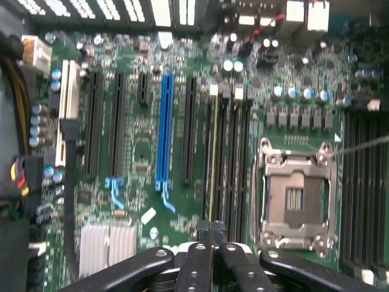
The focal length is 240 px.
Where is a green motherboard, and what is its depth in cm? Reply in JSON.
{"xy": [181, 90], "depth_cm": 21.1}
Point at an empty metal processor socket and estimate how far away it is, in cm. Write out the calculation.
Position in the image: (294, 194)
Endpoints: (297, 151), (297, 248)
Apparent size = 248 - 151 = 97 px
Real size ≈ 8.4 cm
Distance = focal length · real size / apparent size = 240 · 8.4 / 97 = 20.8 cm
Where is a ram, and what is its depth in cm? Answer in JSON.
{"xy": [212, 182], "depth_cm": 20.6}
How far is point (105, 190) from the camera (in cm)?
20.6
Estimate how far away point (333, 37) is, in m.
0.216
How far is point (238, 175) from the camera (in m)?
0.207
